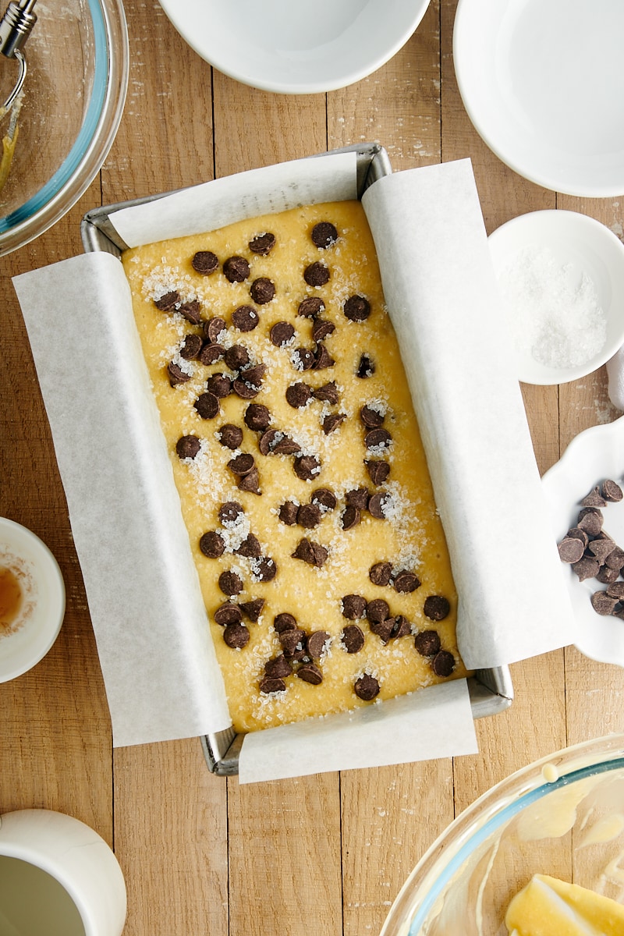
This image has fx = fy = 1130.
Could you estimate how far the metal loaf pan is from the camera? 48.2 cm
